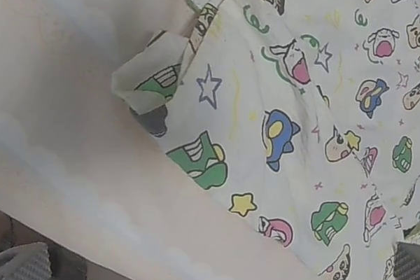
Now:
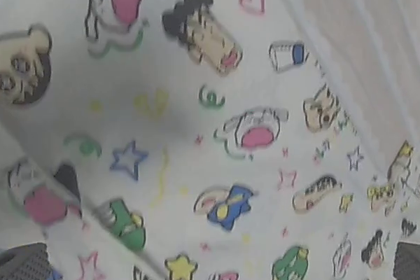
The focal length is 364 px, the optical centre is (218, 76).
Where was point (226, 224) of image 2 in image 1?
[369, 112]
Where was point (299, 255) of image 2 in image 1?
[407, 146]
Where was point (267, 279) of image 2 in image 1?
[390, 160]
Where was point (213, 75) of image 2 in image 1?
[362, 2]
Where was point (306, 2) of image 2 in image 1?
out of view
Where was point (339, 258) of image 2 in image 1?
out of view
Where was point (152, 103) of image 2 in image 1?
[333, 19]
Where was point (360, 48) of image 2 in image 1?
out of view
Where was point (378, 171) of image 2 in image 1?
out of view
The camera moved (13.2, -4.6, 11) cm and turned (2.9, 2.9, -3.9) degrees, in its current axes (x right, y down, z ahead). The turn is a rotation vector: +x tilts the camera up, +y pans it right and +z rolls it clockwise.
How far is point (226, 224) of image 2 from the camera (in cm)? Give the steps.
Match in image 1: (369, 112)
Lens distortion: too large to triangulate
Depth: about 26.1 cm
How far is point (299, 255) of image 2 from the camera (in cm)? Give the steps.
Match in image 1: (407, 146)
Lens distortion: too large to triangulate
Depth: about 31.7 cm
